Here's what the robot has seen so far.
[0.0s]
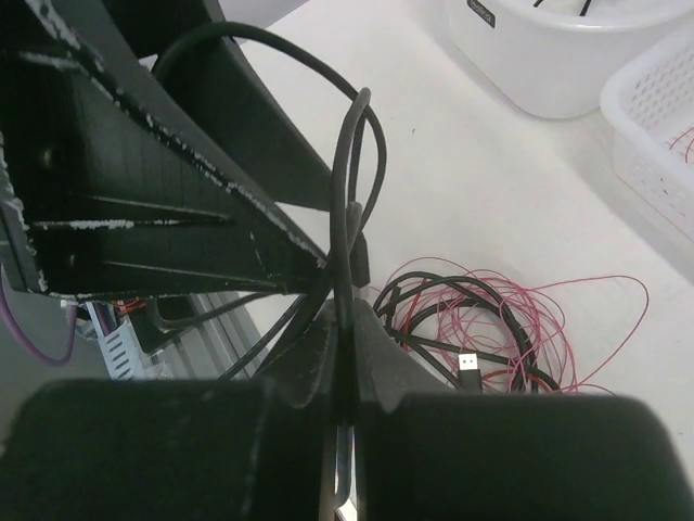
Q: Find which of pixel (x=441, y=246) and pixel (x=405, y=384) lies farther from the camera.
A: pixel (x=441, y=246)
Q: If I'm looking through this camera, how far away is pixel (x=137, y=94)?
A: Roughly 0.098 metres.
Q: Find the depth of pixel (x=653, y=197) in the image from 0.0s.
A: About 0.389 metres.
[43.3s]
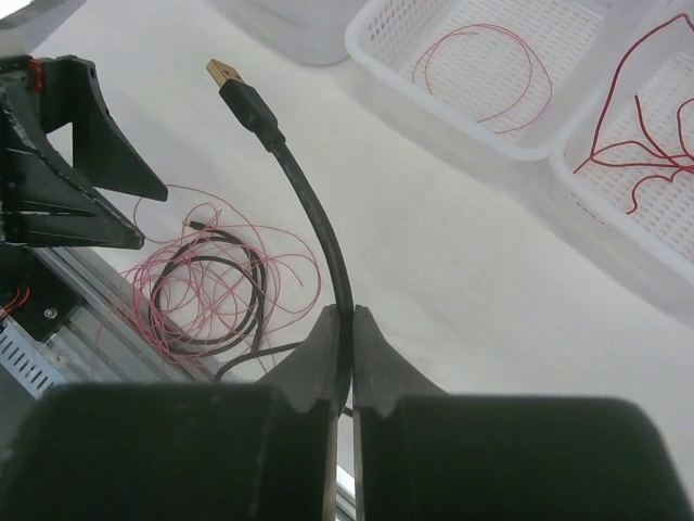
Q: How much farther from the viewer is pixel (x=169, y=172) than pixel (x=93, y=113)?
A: Pixel (x=169, y=172) is farther by 0.217 metres.
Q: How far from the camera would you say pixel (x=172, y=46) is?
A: Its depth is about 0.609 metres.
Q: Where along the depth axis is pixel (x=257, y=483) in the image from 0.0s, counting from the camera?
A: Close to 0.035 metres.
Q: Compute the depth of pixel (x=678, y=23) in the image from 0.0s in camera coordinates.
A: Pixel (x=678, y=23) in the image from 0.0s sits about 0.326 metres away.
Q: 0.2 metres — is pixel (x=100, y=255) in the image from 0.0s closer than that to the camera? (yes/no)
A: Yes
